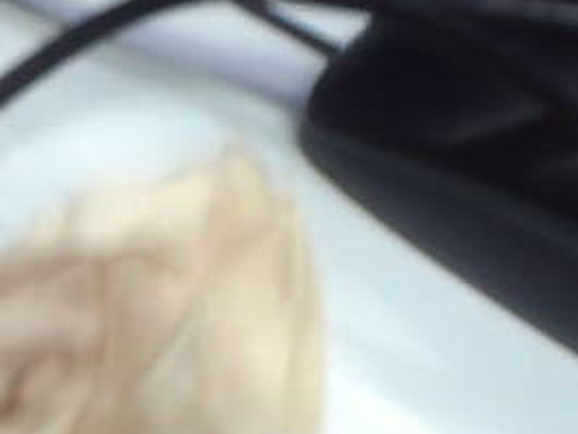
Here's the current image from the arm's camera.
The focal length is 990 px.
Checking: how far is point (537, 323) from my camera right now? 5.7in
Checking: how far is point (20, 1) from my camera right now? 6.6in
Checking: how far is point (419, 131) from my camera right now? 5.6in
Checking: how far is point (398, 57) from my camera right now? 5.9in
